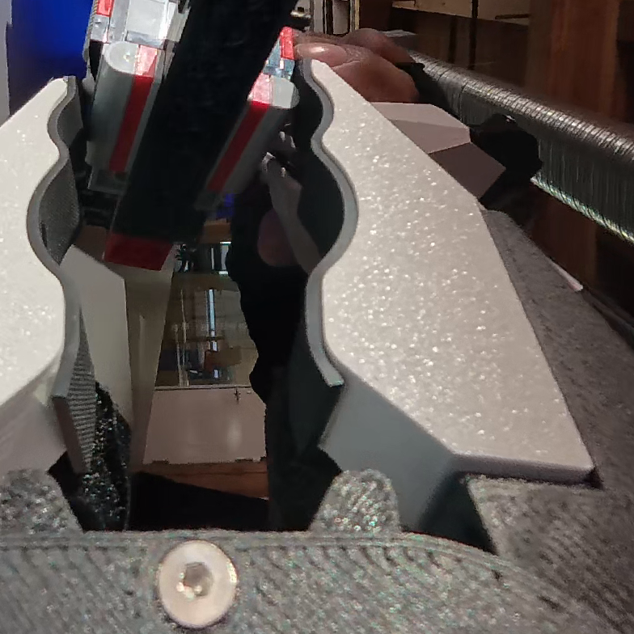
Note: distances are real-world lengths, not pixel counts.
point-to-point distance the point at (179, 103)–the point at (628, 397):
8 centimeters.
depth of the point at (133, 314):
40 centimeters.
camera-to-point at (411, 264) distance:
9 centimeters.
